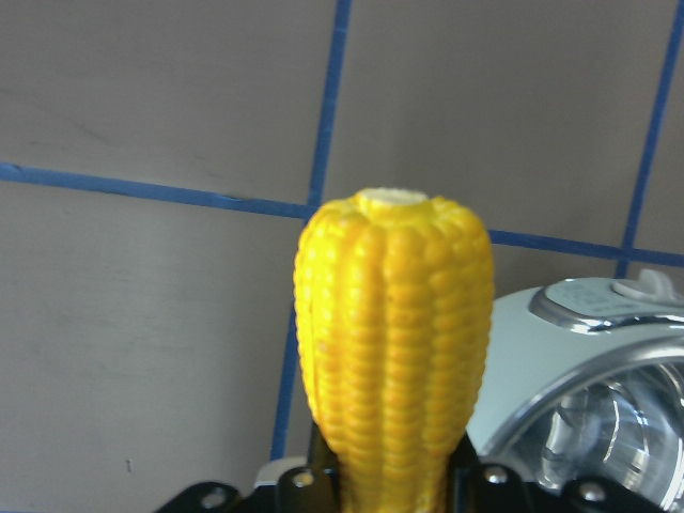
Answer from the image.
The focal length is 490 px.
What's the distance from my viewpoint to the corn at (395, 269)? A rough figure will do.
10 centimetres.

